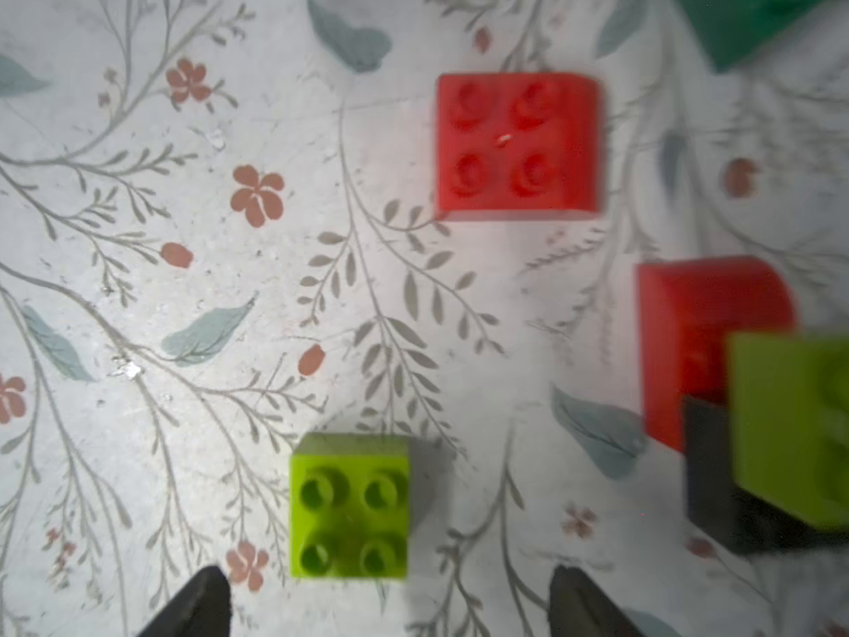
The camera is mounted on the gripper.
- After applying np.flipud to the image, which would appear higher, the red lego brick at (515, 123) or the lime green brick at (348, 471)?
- the lime green brick
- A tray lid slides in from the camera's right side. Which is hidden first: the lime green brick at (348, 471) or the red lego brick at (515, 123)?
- the red lego brick
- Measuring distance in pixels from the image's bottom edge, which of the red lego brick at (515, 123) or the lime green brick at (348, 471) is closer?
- the lime green brick
